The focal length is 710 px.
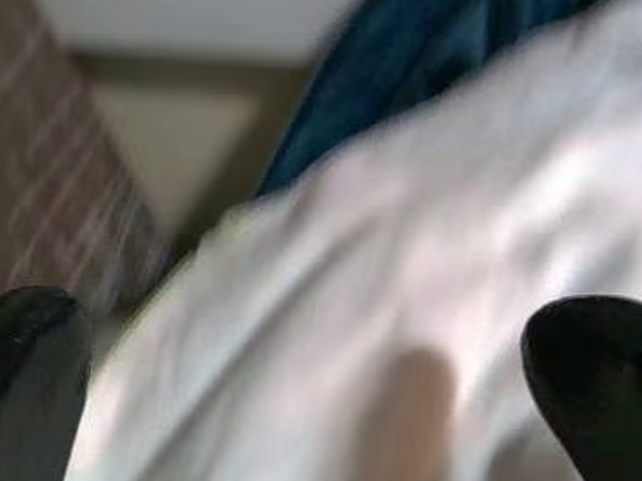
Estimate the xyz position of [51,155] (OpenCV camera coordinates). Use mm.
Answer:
(-109, -34, 281)

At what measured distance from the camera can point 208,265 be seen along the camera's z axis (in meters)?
0.179

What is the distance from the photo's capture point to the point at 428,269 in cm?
15.5

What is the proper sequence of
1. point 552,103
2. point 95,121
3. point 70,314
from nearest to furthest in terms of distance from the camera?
point 70,314
point 552,103
point 95,121

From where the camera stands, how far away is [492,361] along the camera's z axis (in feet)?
0.447

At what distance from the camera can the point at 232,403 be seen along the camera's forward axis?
0.468 ft

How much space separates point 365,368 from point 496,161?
0.219ft

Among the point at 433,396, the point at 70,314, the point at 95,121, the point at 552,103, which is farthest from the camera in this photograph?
the point at 95,121

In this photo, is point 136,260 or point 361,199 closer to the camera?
point 361,199

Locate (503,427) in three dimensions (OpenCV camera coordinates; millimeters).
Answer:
(32, 33, 126)

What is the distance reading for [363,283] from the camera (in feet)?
0.513

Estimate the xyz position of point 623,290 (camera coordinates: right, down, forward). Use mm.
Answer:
(58, 10, 141)

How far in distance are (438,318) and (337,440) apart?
0.107ft

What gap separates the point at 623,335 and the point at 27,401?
6.9 cm

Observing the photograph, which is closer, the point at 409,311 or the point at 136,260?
the point at 409,311

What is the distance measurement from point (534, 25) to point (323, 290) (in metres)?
0.130

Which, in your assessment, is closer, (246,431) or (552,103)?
(246,431)

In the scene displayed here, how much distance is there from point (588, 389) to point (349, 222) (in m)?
0.090

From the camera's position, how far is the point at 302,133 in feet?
0.862

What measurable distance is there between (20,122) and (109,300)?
0.084 meters

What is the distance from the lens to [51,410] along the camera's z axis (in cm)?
8.3

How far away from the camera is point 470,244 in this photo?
15.7 cm

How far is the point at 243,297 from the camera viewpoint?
16.4 cm
